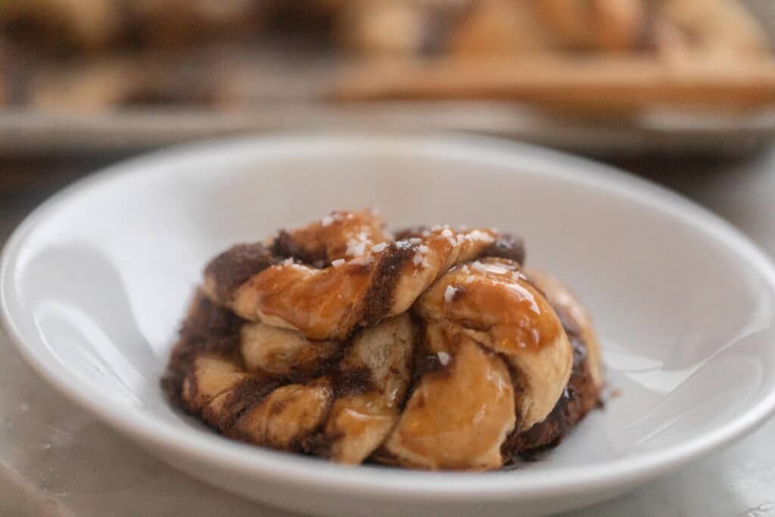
The segment joining the point at (367, 434) and the braided pastry bun at (386, 347) has a length of 2.4 cm.
Of the point at (171, 308) and the braided pastry bun at (386, 347), the one nearer the lens is the braided pastry bun at (386, 347).
The camera depth at the point at (228, 292) is 29.4 cm.
The point at (367, 434) sits 25.8 cm from the camera.
